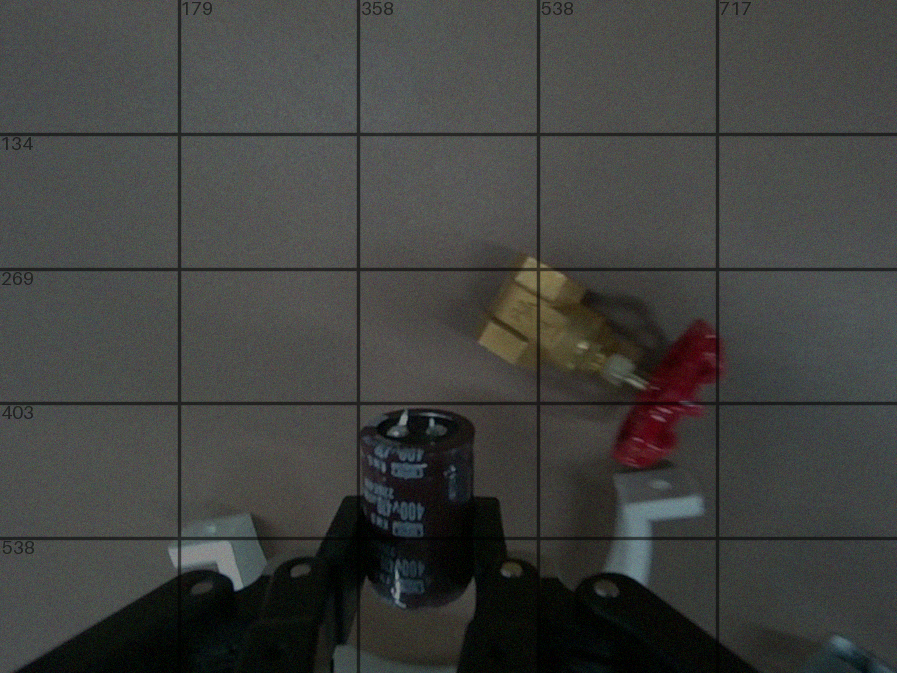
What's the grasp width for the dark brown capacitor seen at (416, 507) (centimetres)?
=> ~2.9 centimeters
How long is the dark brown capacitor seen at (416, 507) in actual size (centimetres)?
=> ~5.2 centimeters
